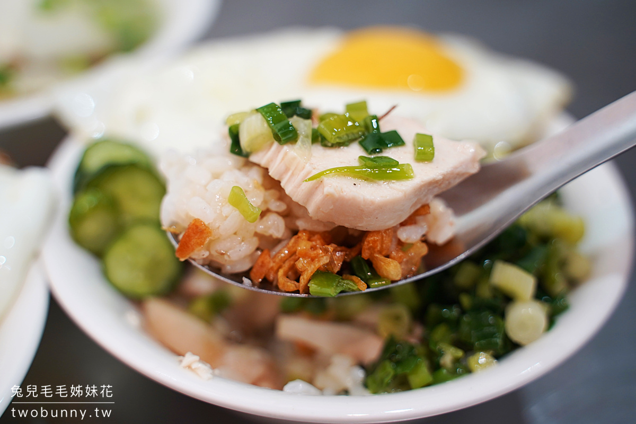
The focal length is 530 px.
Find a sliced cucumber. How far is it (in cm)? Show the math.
Location: (142, 262)
Edges: (118, 237), (169, 290)
Size in pixels = √((169 − 118)² + (290 − 237)²) = 74 px
Real size ≈ 1.7 cm
Depth = focal length × real size / size in pixels = 530 × 1.7 / 74 = 12.2 cm
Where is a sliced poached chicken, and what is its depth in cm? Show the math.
Location: (369, 193)
Edges: (251, 161), (478, 168)
Size in pixels = √((478 − 251)² + (168 − 161)²) = 227 px
Real size ≈ 4.1 cm
Depth = focal length × real size / size in pixels = 530 × 4.1 / 227 = 9.6 cm
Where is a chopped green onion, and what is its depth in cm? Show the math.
Location: (369, 172)
Edges: (305, 180), (411, 172)
Size in pixels = √((411 − 305)² + (180 − 172)²) = 106 px
Real size ≈ 1.9 cm
Depth = focal length × real size / size in pixels = 530 × 1.9 / 106 = 9.5 cm
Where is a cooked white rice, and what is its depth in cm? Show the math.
Location: (264, 193)
Edges: (165, 196), (450, 236)
Size in pixels = √((450 − 165)² + (236 − 196)²) = 288 px
Real size ≈ 5.6 cm
Depth = focal length × real size / size in pixels = 530 × 5.6 / 288 = 10.3 cm
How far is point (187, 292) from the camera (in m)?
0.137
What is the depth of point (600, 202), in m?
0.135
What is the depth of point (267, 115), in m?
0.100
